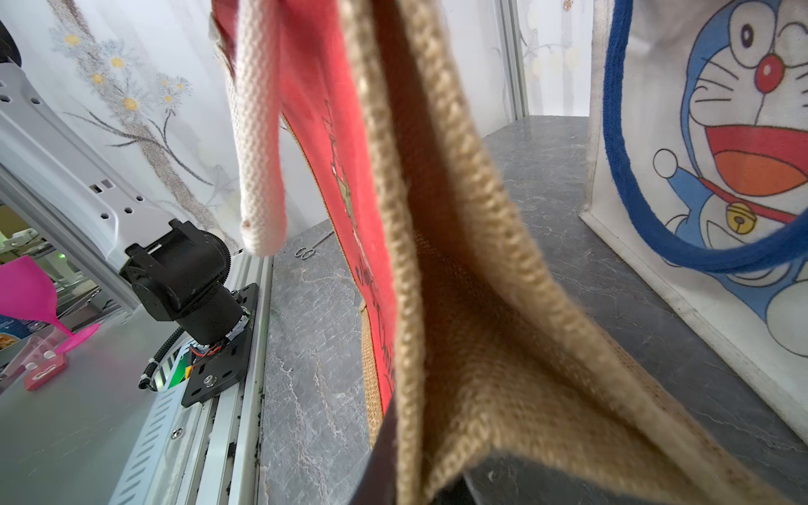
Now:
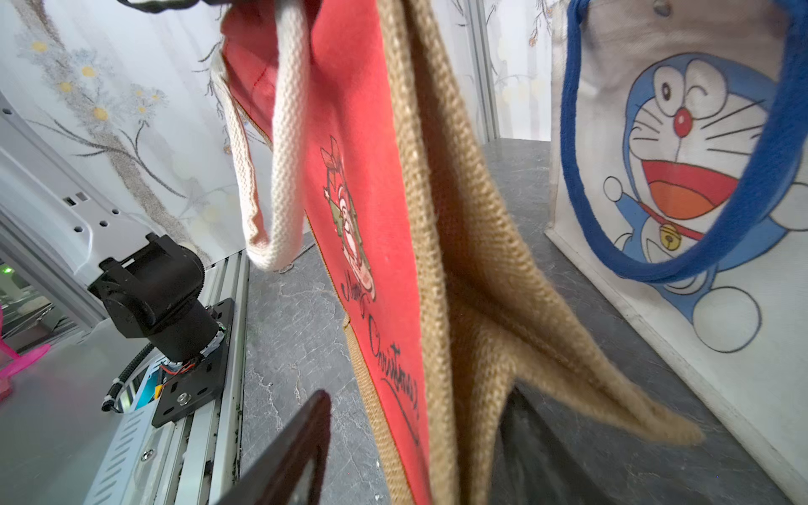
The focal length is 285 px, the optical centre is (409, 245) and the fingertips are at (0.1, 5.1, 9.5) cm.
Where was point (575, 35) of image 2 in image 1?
out of view
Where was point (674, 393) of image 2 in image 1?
[739, 401]
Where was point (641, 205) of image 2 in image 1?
[702, 182]
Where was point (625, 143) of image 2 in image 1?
[685, 108]
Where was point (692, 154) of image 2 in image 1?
[780, 113]
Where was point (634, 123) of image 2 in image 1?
[698, 82]
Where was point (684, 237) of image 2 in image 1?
[761, 218]
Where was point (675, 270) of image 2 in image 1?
[747, 260]
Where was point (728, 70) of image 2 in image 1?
out of view
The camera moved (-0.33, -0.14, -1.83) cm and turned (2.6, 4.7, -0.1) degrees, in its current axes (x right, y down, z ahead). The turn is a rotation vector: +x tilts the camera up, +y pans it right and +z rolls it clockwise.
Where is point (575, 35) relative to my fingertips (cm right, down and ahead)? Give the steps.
Match in image 1: out of view, so can't triangulate
Depth by eye ≈ 21.6 cm
Right of the camera ≈ 12.5 cm
Down from the camera ≈ -14.8 cm
From the fingertips = (right, down, depth) - fingertips = (12.5, -14.8, 21.6) - (0.1, 5.1, 9.5) = (12.4, -19.9, 12.1) cm
Between the fingers? no
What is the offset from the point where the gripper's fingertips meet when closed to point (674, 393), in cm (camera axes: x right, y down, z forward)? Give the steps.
Match in image 1: (739, 401)
Lens distortion: small
With the camera's turn undone = (739, 401) rotated by (-2.6, -4.7, 0.1) degrees = (696, 404)
Shift in x = 696 - 674 = 22 px
Pixels from centre = 696 - 409 = 287 px
Depth = (focal length × move right - pixels from centre × move ahead) / shift = (285 × (-0.33) - 287 × (-1.83)) / 22 = (-94.05 - (-525.21)) / 22 = 431.16 / 22 = 19.6 cm
Right of the camera ≈ 18.2 cm
Down from the camera ≈ 9.6 cm
From the fingertips = (right, down, depth) - fingertips = (18.2, 9.6, 19.6) - (0.1, 5.1, 9.5) = (18.1, 4.5, 10.1) cm
Between the fingers? no
